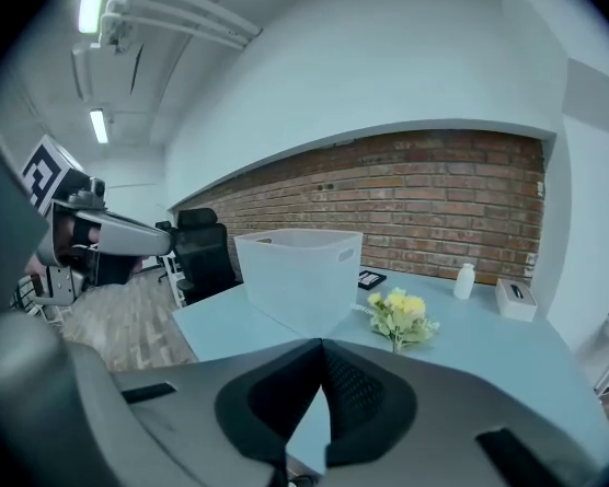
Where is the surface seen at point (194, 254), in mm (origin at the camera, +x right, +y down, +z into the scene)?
(-892, 79, 1226)

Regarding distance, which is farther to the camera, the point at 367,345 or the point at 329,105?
the point at 329,105

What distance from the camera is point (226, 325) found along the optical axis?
1.442ft

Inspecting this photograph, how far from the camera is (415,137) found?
22.39 inches

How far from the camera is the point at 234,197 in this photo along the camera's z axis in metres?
1.53

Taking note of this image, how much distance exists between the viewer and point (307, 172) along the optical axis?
969 mm

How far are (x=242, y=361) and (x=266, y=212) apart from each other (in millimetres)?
1256

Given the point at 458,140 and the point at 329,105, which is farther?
the point at 329,105

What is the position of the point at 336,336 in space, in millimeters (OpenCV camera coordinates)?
(76, 230, 366)

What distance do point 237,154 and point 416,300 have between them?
1451mm

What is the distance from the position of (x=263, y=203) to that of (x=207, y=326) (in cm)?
100.8

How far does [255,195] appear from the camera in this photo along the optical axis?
4.315 feet

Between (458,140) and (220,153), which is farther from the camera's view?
(220,153)

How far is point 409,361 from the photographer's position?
63 mm

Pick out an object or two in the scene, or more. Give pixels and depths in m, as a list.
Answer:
- basket (300, 275): 0.323 m
- flowers (400, 314): 0.310 m

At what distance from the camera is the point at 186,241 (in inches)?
46.51

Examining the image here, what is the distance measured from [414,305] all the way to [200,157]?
2.31 metres

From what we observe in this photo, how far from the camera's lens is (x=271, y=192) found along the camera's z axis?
1195 mm
